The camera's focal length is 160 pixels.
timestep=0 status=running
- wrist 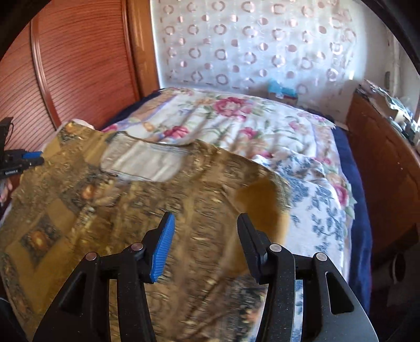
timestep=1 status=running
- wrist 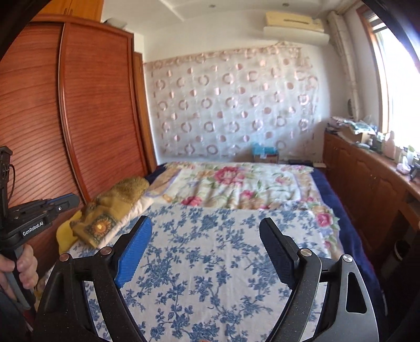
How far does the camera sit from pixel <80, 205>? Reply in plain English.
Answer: The z-distance from the camera to pixel <80, 205> is 78.1 cm.
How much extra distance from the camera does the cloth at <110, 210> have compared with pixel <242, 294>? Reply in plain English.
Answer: From the camera, the cloth at <110, 210> is more distant than pixel <242, 294> by 19.6 cm.
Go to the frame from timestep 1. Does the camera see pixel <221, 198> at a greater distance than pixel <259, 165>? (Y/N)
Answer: N
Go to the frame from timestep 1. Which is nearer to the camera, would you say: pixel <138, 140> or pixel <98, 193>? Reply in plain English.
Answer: In the comparison between pixel <138, 140> and pixel <98, 193>, the closer to the camera is pixel <98, 193>.
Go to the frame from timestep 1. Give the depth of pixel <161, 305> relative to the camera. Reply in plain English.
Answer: Along the camera's viewing axis, pixel <161, 305> is 22.2 cm out.
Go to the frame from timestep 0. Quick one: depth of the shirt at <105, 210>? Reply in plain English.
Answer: The estimated depth of the shirt at <105, 210> from the camera is 17.1 cm.
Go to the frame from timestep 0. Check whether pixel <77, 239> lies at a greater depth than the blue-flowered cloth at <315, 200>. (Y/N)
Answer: N
